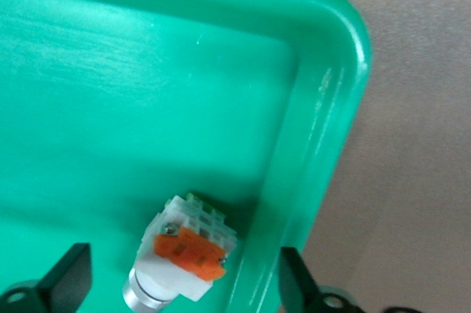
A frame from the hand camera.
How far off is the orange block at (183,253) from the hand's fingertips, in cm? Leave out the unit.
2
